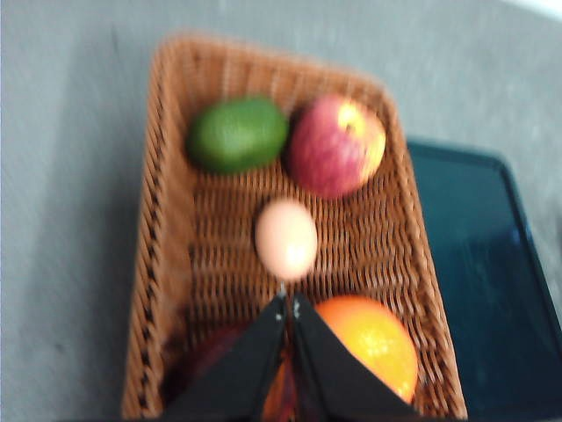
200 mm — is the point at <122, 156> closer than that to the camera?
no
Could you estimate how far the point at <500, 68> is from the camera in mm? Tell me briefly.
In camera coordinates, the point at <500, 68> has a depth of 562 mm.
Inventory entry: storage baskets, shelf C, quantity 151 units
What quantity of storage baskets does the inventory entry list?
The entry lists 151 units.
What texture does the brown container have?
woven, like wicker
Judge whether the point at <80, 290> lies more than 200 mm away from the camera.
yes
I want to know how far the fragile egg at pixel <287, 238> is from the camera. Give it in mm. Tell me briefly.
The depth of the fragile egg at pixel <287, 238> is 270 mm.
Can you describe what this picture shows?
A dark gripper reaches into a brown basket holding an egg and several fruit-like items, with a dark teal tray or box beside it on a grey surface.
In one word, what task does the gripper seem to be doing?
Grasping
